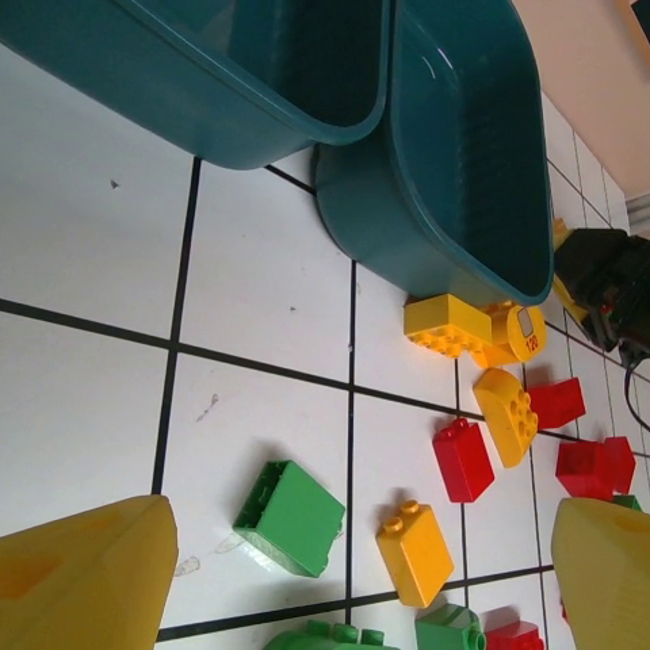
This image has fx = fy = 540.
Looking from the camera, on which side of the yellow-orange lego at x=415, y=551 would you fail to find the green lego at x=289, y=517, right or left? right
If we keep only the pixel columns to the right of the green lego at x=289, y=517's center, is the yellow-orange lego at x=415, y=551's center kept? yes
